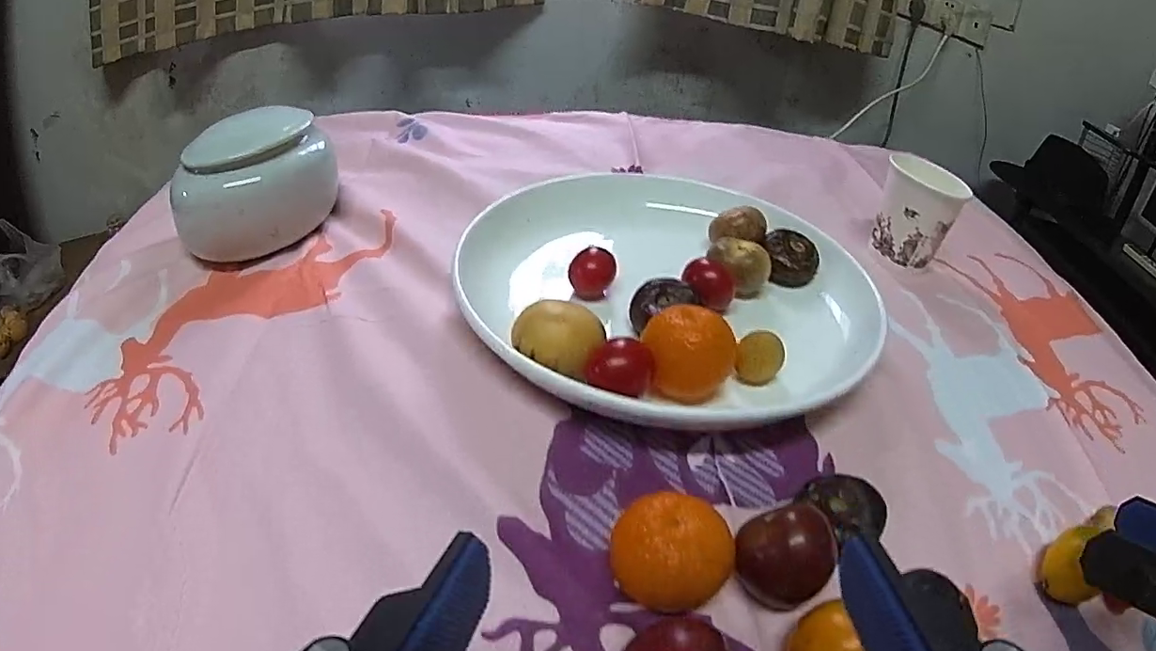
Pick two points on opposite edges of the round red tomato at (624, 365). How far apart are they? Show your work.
True size ≈ 2.8 cm
Endpoints: (590, 357), (651, 372)
Apparent size = sqrt((651 - 590)^2 + (372 - 357)^2) = 63 px
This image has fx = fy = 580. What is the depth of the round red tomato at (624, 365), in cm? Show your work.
Distance = focal length * true size / apparent size = 580 * 2.8 / 63 = 25.8 cm
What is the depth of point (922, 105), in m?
1.06
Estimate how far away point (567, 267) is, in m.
0.36
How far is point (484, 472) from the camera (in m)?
0.24
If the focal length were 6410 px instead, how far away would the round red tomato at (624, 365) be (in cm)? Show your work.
Distance = focal length * true size / apparent size = 6410 * 2.8 / 63 = 284.9 cm
